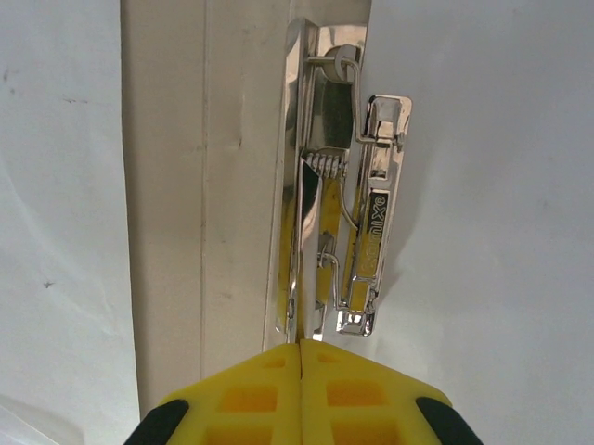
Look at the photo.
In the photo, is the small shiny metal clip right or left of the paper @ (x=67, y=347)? right
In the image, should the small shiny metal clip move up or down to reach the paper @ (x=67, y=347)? down
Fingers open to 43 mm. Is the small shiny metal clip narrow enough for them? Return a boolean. True
